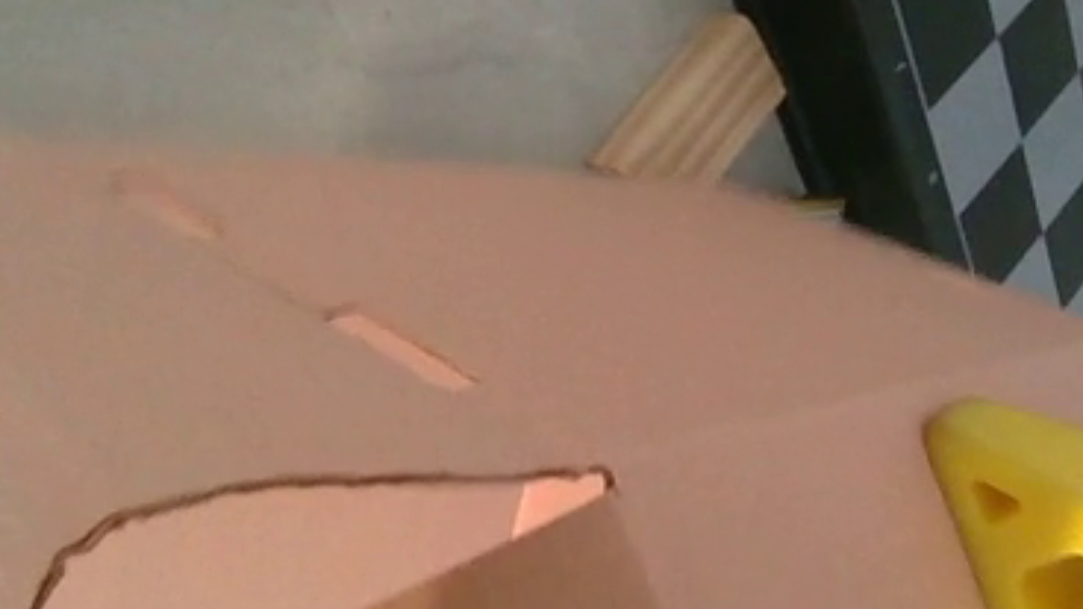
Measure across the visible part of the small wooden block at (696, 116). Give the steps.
Physical span ≈ 3.1 cm
Endpoints: (656, 83), (739, 152)
Span in pixels = sqrt((739 - 656)^2 + (152 - 83)^2) = 108 px
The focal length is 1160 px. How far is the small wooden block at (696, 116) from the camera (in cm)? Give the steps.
Depth = focal length * physical span / span in pixels = 1160 * 3.1 / 108 = 33.3 cm
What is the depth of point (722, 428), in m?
0.114
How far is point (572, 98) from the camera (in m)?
0.297
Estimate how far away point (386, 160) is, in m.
0.260
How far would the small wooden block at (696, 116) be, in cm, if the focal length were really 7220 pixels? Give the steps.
Depth = focal length * physical span / span in pixels = 7220 * 3.1 / 108 = 207.2 cm
